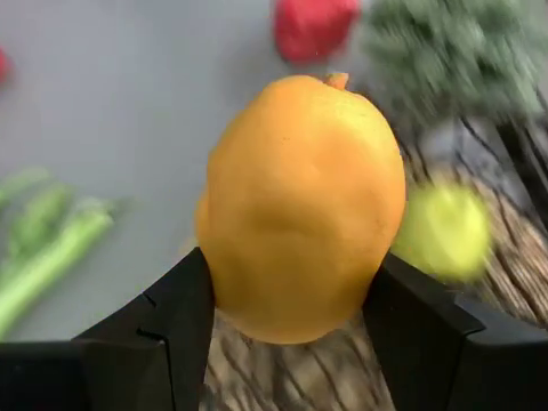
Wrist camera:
(1) Please report the distance between the lens and the orange fruit at (299, 206). Reply in plain English.
Solution: The orange fruit at (299, 206) has a depth from the camera of 85 millimetres.
(2) Would you say the surface at (373, 126) sits under 200 millimetres away from the camera? Return a boolean.
Solution: True
(3) How far does the camera sit from the surface at (210, 79)? Reply in plain English.
Solution: The image puts the surface at (210, 79) at a depth of 356 millimetres.
(4) Roughly how far is the surface at (305, 160) from the orange fruit at (299, 206) in the actual scene? Reply in plain English.
Solution: The segment joining the surface at (305, 160) and the orange fruit at (299, 206) has a length of 10 millimetres.
